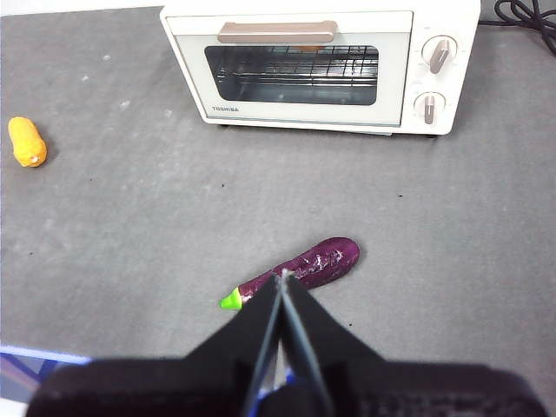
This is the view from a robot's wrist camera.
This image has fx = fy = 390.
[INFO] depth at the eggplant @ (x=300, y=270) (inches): 16.8
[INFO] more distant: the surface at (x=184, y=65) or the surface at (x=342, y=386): surface at (x=184, y=65)
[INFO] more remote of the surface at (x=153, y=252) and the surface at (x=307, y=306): surface at (x=153, y=252)
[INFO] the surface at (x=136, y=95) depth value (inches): 28.1
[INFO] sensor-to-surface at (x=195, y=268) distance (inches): 19.4
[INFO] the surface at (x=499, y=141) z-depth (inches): 21.6
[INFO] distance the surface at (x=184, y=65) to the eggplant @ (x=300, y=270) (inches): 12.4
